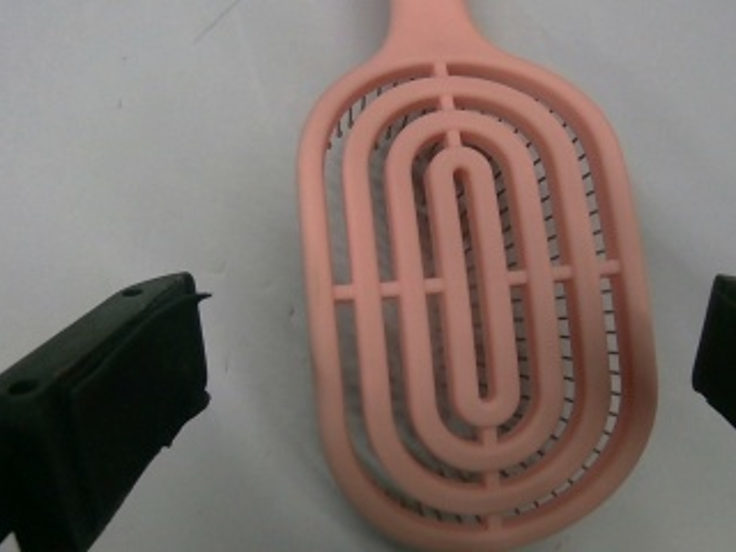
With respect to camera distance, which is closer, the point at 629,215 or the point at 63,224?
the point at 629,215

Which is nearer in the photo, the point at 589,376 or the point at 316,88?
the point at 589,376

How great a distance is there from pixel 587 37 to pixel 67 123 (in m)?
0.155

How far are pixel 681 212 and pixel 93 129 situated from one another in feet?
0.570

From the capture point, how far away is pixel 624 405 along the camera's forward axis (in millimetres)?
104

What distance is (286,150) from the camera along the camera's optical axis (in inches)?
5.77

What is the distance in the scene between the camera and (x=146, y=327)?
0.072 metres

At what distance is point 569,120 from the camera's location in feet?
0.375

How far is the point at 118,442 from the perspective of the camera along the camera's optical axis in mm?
66

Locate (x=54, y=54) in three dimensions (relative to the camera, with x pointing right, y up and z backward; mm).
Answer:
(-90, 64, -151)

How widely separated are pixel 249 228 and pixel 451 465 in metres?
0.084

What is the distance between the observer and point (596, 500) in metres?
0.105

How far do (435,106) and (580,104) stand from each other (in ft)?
0.110

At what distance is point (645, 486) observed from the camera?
0.136 metres

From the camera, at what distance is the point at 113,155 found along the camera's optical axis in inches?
5.81

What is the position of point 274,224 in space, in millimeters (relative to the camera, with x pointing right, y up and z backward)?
(-26, 15, -145)

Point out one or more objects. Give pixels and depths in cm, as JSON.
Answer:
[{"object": "pink hairbrush", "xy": [477, 311], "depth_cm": 11.3}]

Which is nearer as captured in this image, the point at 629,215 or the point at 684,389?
the point at 629,215
